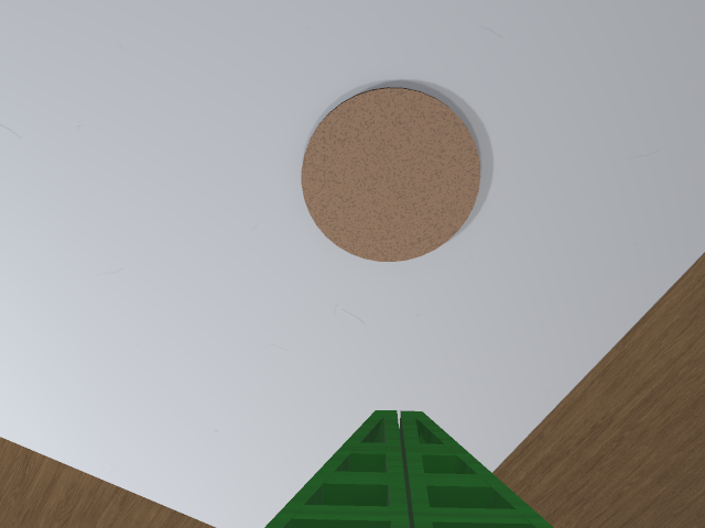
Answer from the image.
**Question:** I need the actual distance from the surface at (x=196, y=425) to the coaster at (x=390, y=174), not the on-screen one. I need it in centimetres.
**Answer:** Roughly 21.5 centimetres

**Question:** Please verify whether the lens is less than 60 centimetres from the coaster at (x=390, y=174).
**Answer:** Yes

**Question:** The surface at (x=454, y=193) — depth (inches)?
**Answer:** Roughly 12.1 inches

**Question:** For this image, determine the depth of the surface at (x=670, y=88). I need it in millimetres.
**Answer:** Roughly 287 millimetres

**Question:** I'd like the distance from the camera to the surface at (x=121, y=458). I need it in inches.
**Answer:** Roughly 15.5 inches

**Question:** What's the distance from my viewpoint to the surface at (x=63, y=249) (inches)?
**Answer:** Roughly 12.9 inches

